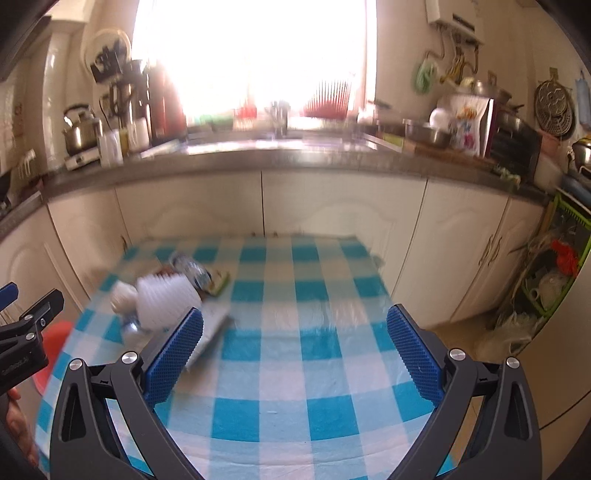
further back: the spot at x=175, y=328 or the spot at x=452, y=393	spot at x=175, y=328
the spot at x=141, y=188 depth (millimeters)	447
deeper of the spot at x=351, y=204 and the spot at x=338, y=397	spot at x=351, y=204
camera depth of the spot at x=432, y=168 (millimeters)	440
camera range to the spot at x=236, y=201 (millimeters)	487
